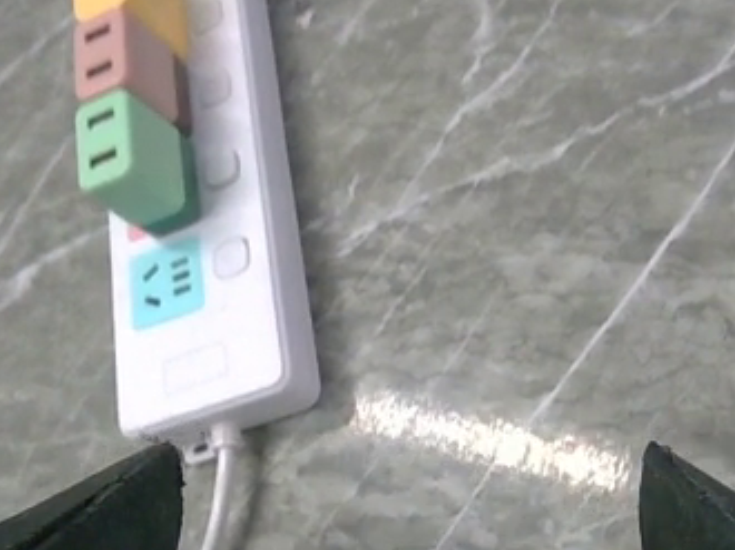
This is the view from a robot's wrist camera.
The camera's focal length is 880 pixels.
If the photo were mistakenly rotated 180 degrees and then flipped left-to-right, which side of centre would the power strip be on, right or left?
Left
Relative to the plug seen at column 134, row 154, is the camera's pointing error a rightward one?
Yes
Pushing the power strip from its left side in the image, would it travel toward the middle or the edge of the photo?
The middle
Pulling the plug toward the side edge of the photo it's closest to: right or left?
Left
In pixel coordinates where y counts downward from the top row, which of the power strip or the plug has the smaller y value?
The plug
